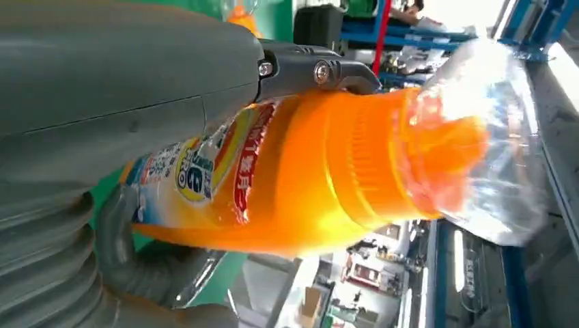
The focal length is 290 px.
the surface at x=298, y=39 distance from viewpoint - 83.3 cm
